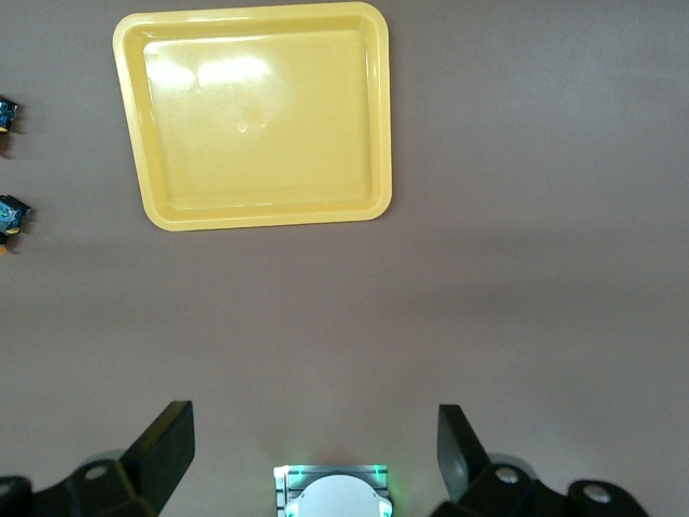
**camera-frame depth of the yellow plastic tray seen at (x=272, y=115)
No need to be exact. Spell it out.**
fifty-five centimetres

